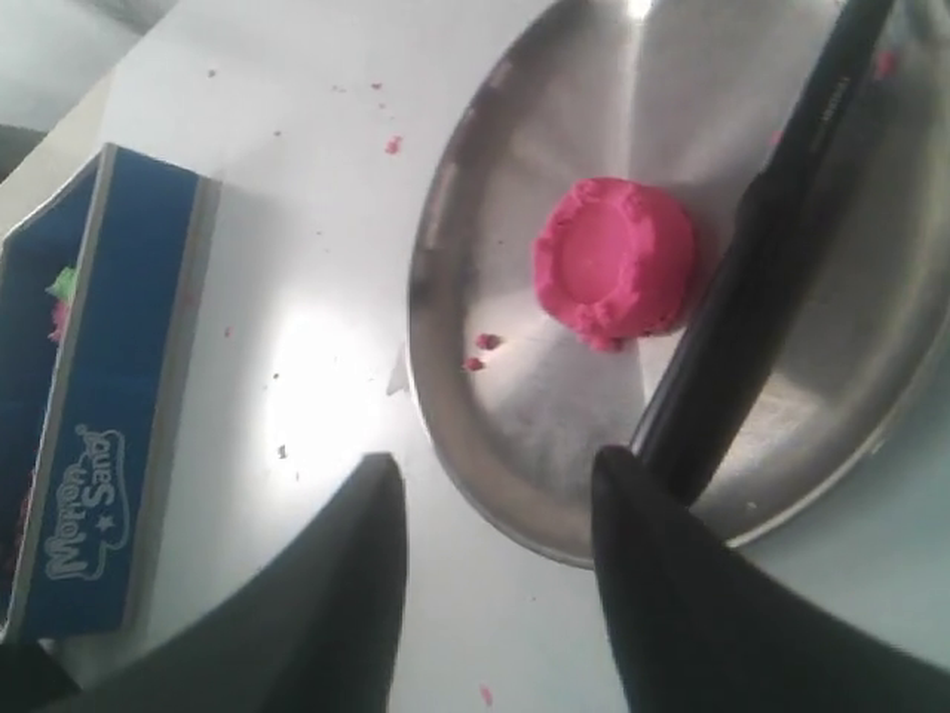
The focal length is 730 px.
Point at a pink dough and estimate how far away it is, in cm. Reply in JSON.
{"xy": [616, 257], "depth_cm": 29.0}
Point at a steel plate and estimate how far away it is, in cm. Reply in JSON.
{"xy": [490, 327], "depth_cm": 36.4}
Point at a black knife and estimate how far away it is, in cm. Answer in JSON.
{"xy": [774, 251], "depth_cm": 24.8}
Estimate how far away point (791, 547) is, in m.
0.23
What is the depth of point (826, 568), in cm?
22.5
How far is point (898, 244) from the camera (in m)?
0.23
